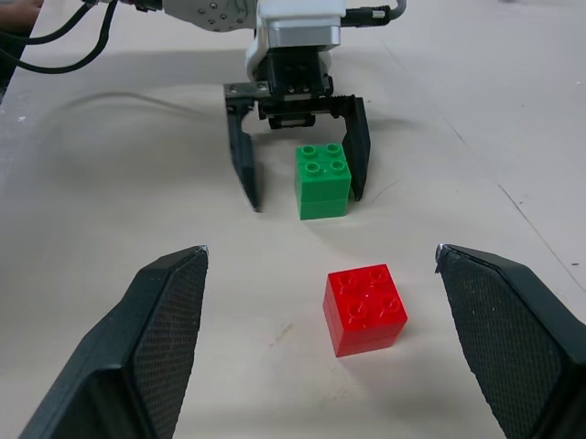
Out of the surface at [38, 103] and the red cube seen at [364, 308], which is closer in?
red cube seen at [364, 308]
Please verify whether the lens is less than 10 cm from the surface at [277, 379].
nope
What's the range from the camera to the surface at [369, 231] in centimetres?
23.3
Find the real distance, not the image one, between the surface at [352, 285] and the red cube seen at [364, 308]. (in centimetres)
1.2
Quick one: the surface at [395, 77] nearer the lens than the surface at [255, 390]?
nope
